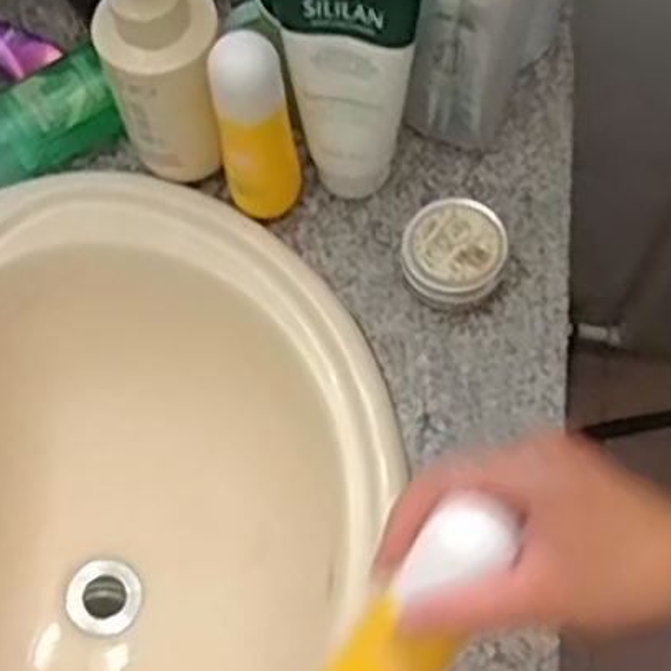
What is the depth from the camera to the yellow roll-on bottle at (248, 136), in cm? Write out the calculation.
Edges: (235, 31), (272, 221)
Real size across the line of sight ≈ 12.3 cm
Size in pixels = sqrt((272 - 235)^2 + (221 - 31)^2) = 194 px
Focal length ≈ 1020 px
Distance from the camera = focal length * real size / size in pixels = 1020 * 12.3 / 194 = 64.7 cm
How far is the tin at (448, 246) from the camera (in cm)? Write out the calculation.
Edges: (454, 197), (454, 309)
Real size across the line of sight ≈ 7.6 cm
Size in pixels = 309 - 197 = 112 px
Distance from the camera = focal length * real size / size in pixels = 1020 * 7.6 / 112 = 69.2 cm
